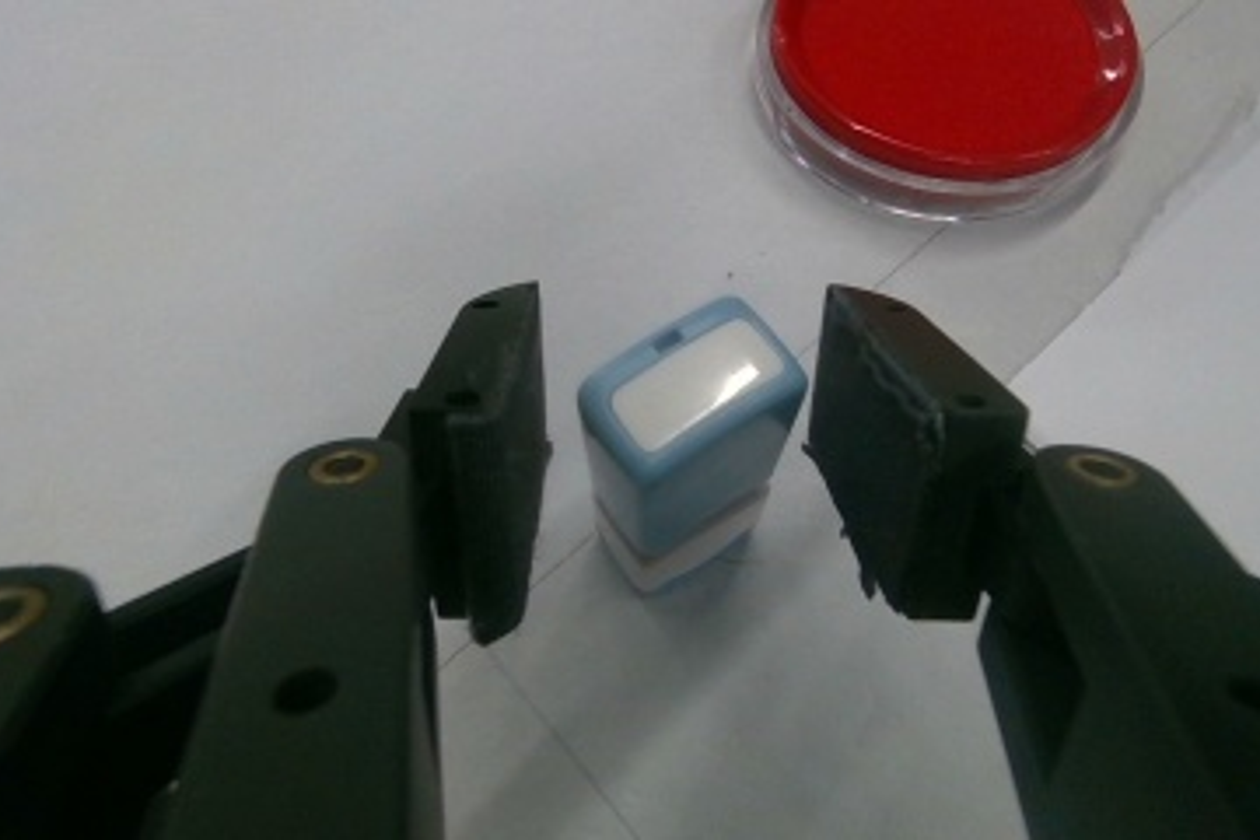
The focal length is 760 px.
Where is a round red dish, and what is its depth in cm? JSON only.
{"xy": [960, 89], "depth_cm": 15.4}
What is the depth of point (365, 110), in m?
0.171
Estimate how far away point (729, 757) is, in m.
0.117
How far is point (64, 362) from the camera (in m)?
0.146
